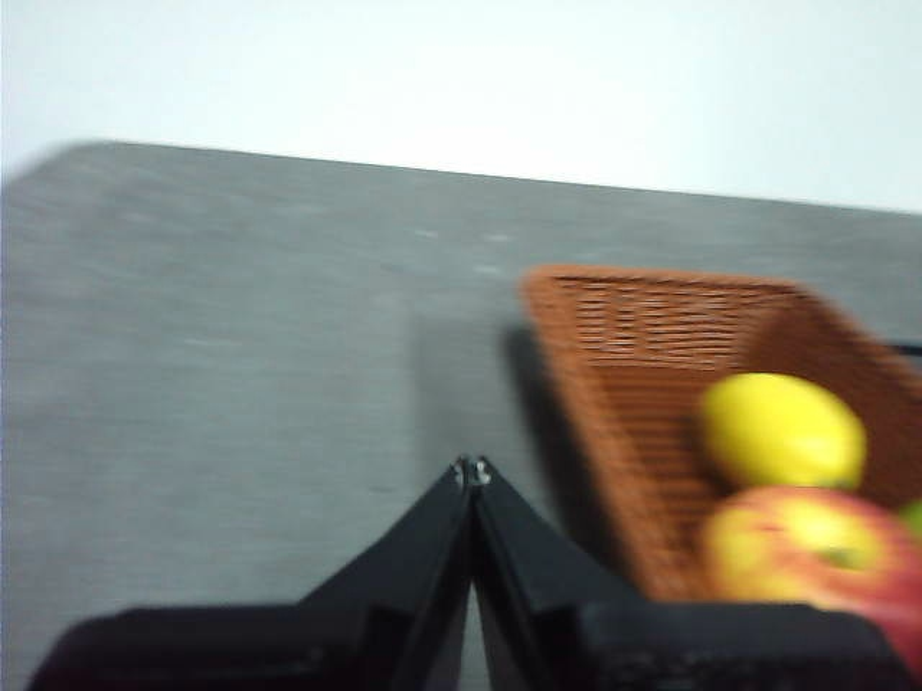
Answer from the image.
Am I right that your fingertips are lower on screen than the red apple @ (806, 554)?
No
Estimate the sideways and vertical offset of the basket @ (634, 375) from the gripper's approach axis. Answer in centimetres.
Right by 10.0 cm and down by 8.6 cm
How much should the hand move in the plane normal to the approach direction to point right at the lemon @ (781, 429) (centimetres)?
Right by 13.6 cm and down by 6.3 cm
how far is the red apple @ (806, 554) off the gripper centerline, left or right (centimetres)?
Right by 9.9 cm
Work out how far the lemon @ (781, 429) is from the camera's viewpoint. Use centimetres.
28.8 cm
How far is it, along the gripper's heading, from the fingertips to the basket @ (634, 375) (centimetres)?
25.6 cm
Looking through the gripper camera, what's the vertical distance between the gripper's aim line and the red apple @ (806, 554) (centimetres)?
Down by 5.4 cm
